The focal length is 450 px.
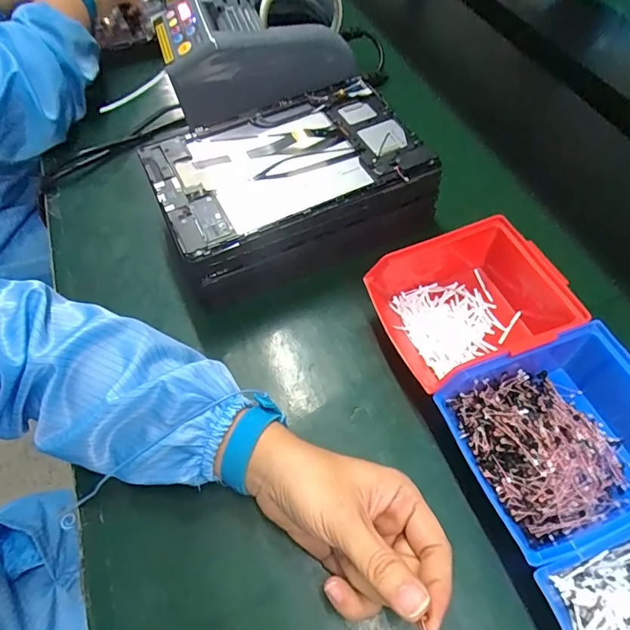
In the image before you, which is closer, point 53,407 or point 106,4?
point 53,407

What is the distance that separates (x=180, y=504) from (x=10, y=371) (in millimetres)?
151

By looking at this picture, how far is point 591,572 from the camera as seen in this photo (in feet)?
0.914

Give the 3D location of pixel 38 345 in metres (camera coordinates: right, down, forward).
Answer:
(-0.194, 0.021, 0.317)

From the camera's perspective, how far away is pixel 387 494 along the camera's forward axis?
0.276m

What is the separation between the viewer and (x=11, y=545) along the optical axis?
1.355 ft

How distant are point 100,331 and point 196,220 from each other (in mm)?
116

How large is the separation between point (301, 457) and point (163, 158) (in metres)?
0.299

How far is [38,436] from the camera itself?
0.321 m

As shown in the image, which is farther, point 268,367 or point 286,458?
point 268,367

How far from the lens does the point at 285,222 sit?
14.87 inches

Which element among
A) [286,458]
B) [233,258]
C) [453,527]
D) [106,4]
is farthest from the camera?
[106,4]

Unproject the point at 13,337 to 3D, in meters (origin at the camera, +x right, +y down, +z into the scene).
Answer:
(-0.212, 0.016, 0.318)

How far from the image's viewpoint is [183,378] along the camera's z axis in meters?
0.312

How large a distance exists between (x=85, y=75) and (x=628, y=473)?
2.319 feet

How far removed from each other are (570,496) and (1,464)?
1243mm

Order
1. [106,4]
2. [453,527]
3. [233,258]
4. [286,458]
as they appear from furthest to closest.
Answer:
1. [106,4]
2. [233,258]
3. [453,527]
4. [286,458]

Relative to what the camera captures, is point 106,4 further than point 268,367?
Yes

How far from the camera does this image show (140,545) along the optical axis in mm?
322

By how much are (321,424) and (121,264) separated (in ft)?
0.871

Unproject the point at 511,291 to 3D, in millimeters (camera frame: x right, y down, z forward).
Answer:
(186, -22, 428)

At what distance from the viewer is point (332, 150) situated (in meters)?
0.420
